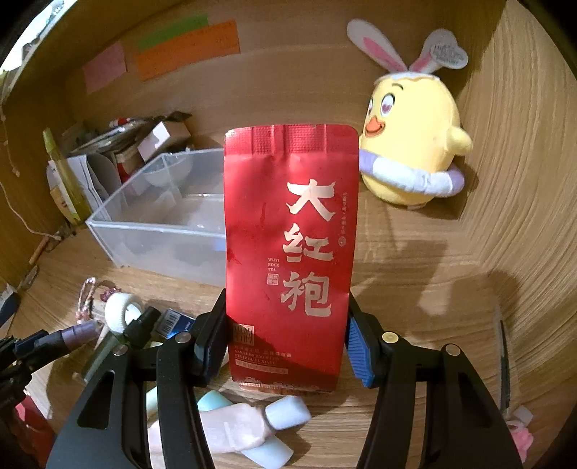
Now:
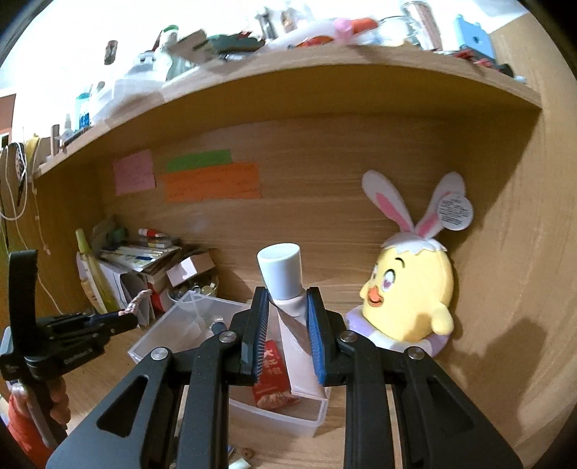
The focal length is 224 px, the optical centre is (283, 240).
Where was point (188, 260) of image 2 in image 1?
[161, 125]
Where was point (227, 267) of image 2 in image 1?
[204, 134]
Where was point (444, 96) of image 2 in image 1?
out of view
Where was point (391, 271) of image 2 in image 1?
[390, 95]
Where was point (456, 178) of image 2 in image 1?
[446, 32]
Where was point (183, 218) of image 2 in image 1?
[156, 92]
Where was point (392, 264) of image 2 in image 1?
[389, 89]
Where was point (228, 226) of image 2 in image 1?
[204, 87]
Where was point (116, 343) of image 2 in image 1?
[86, 243]
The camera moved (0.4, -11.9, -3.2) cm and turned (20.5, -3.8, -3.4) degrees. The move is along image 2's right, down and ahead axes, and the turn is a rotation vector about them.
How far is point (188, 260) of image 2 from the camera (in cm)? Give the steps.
Match in image 1: (161, 125)
Lens distortion: too large to triangulate
Depth: about 37.7 cm
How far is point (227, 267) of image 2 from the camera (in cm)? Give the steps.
Match in image 1: (204, 134)
Lens distortion: too large to triangulate
Depth: about 44.5 cm
